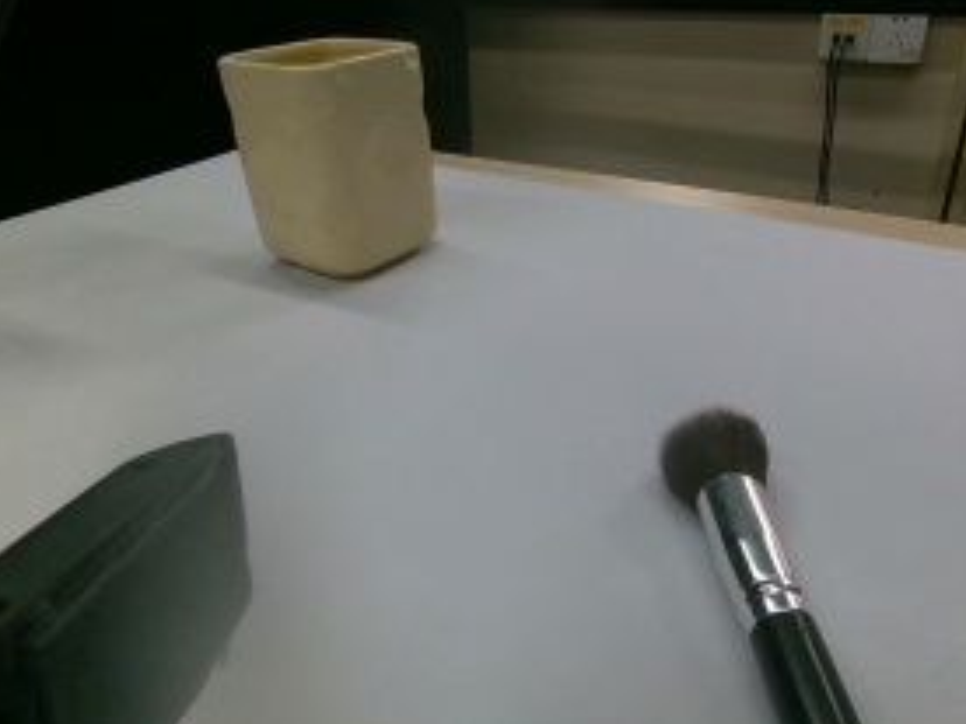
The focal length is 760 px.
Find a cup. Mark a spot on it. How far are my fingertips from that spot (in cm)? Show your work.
Where the fingertips would meet: pixel (604, 452), depth ≈ 11.2 cm
Cup: pixel (320, 92), depth ≈ 35.5 cm
Ahead = object depth - fingertip depth = 35.5 - 11.2 = 24.3 cm
Right of the fingertips ≈ -11.4 cm
Down from the fingertips ≈ -15.4 cm
Total distance = sqrt(ahead^2 + right^2 + down^2) = sqrt(24.3^2 + (-11.4)^2 + (-15.4)^2) = 30.9 cm
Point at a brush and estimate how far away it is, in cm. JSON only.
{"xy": [712, 449], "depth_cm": 23.3}
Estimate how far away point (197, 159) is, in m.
0.88
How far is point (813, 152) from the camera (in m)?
1.43
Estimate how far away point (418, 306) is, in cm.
38.0
